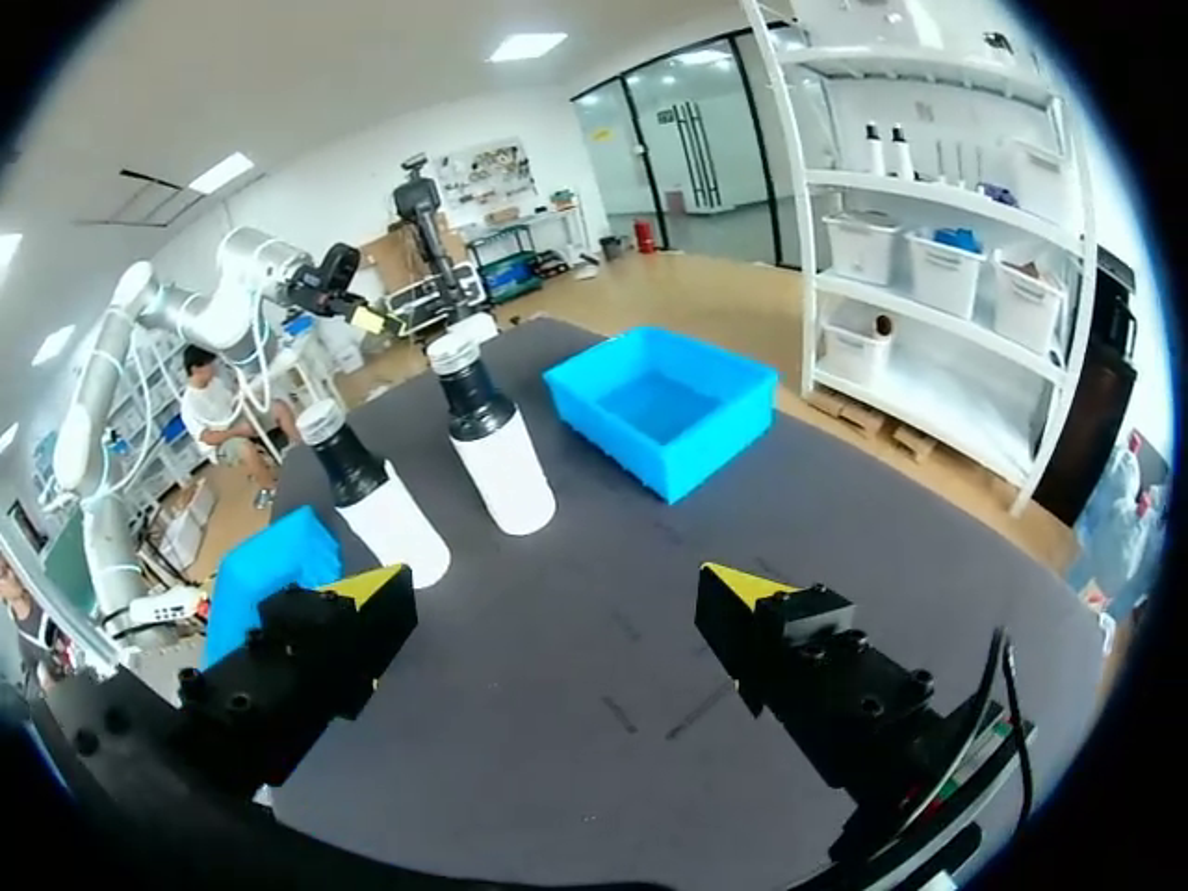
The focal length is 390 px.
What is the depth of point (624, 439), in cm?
37.3
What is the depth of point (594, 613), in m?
0.290
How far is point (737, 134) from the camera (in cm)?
246.9
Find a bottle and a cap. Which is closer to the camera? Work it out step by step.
Bottle: pixel (489, 435), depth ≈ 30.8 cm
Cap: pixel (451, 353), depth ≈ 27.7 cm
Comparison: 27.7 < 30.8
Closer to the camera: cap
